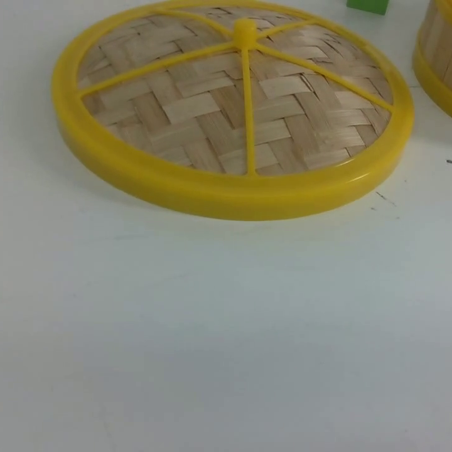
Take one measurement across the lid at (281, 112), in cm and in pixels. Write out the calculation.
Physical span ≈ 19.3 cm
Endpoints: (78, 98), (411, 121)
Apparent span = √((411 - 78)² + (121 - 98)²) = 334 px
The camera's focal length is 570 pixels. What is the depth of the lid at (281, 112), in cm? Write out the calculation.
Depth = focal length · physical span / apparent span = 570 · 19.3 / 334 = 32.9 cm
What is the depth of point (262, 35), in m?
0.354
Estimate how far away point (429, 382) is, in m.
0.236
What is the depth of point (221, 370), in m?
0.226
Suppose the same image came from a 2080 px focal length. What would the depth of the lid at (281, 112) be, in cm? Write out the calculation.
Depth = focal length · physical span / apparent span = 2080 · 19.3 / 334 = 120.2 cm
